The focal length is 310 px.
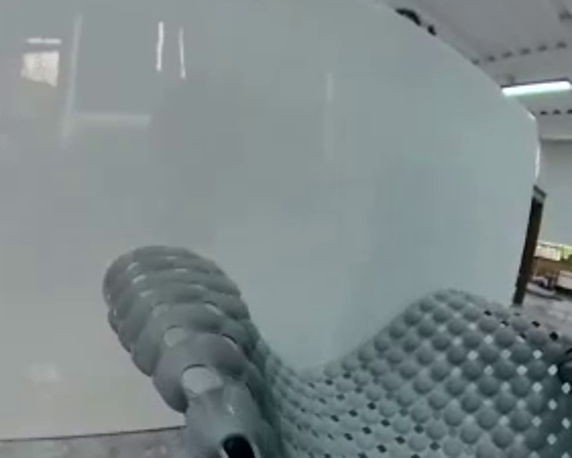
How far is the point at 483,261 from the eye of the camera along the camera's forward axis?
1.831 feet

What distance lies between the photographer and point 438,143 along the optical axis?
477mm

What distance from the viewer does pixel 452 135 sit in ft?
1.615

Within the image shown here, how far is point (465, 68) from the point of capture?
50.6 centimetres

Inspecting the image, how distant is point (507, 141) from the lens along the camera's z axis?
56.9 cm

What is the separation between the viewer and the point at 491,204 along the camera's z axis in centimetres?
55.3

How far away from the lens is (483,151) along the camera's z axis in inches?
20.90

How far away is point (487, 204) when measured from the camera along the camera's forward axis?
547 mm

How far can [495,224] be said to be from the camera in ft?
1.856

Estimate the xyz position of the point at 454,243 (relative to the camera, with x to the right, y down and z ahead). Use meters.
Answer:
(0.289, 0.013, 0.512)
